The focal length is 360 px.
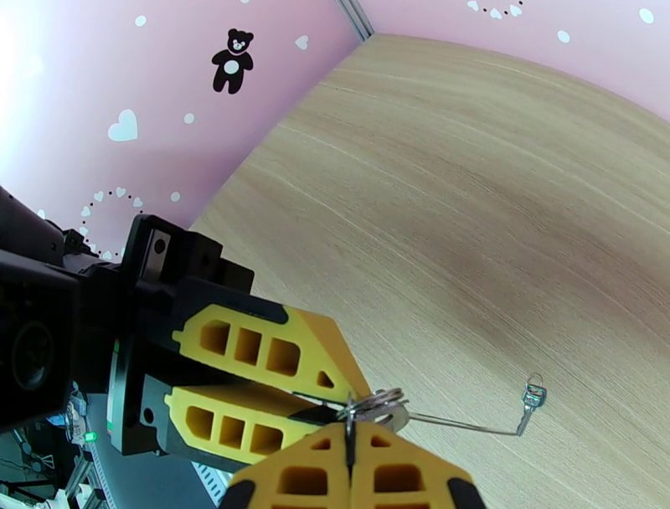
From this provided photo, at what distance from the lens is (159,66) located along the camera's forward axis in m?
0.532

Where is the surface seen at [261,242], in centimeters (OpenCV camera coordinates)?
(-13.7, -3.4, 55.4)

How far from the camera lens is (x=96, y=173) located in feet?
1.825

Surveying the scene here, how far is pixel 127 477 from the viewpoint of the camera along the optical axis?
47.7cm

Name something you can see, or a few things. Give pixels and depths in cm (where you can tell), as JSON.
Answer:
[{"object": "pale wood-grain tabletop", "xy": [469, 168], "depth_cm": 43.7}, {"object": "tiny grey metal key", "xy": [533, 395], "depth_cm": 29.3}, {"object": "thin wire strand", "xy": [461, 424]}, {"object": "small silvery coiled-wire keyring", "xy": [381, 408]}]

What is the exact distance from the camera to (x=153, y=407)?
104mm

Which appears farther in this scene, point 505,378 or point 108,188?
point 108,188

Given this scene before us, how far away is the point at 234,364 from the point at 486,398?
29.4 centimetres

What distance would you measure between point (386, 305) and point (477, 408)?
0.162 metres

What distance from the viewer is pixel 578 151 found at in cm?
36.9

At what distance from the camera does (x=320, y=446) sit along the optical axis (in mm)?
78

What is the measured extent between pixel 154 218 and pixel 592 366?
37.6 cm

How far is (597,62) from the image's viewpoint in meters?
0.358

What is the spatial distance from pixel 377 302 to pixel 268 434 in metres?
0.321

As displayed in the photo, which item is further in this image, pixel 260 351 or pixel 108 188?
pixel 108 188

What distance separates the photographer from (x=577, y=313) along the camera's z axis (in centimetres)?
30.4

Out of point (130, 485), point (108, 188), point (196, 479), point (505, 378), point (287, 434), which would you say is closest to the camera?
point (287, 434)

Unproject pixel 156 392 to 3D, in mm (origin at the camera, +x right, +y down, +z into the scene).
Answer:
(-68, 46, 105)
